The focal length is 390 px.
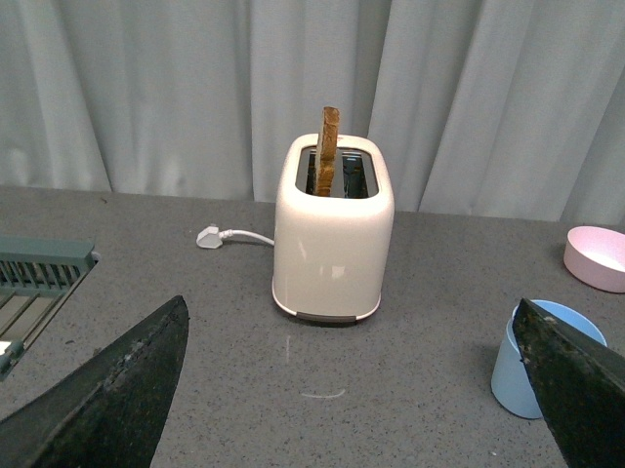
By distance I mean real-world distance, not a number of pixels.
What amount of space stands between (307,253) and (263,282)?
0.14 m

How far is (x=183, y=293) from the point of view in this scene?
50.9cm

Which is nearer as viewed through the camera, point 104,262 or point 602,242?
point 104,262

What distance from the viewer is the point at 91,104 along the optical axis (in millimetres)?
655

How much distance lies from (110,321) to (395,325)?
345mm

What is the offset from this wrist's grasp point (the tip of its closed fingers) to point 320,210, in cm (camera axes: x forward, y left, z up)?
(29.2, 0.1, 4.8)

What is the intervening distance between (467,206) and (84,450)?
2.381ft

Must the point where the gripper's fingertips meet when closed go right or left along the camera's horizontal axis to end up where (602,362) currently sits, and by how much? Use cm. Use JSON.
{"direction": "right", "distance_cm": 4.6}

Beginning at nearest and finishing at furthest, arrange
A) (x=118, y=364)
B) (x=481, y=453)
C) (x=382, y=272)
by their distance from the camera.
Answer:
(x=118, y=364)
(x=481, y=453)
(x=382, y=272)

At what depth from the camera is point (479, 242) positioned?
25.67 inches

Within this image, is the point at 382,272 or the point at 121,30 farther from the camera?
the point at 121,30

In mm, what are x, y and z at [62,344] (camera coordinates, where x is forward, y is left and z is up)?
(433, 279, -118)

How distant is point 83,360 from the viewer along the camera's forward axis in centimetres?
41.6

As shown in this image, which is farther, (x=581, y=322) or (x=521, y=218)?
(x=521, y=218)

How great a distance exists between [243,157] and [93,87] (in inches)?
10.54

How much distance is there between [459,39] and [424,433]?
533mm

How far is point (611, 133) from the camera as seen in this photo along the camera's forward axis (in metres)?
0.64

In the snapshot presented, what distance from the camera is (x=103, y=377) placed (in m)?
0.07

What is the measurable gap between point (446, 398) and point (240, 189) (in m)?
0.50

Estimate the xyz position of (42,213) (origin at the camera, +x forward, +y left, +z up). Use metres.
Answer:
(0.665, 0.465, 0.046)

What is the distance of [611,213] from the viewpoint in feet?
2.34

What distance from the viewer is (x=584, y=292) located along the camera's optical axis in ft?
1.82

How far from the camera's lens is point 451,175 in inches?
26.44

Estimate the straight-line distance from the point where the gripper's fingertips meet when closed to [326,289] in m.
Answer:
0.34

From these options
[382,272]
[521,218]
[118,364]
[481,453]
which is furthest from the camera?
[521,218]

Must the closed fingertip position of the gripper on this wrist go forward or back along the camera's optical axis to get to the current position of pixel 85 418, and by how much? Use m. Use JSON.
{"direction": "back", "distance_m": 0.040}

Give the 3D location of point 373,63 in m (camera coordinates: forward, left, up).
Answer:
(0.606, -0.096, 0.275)
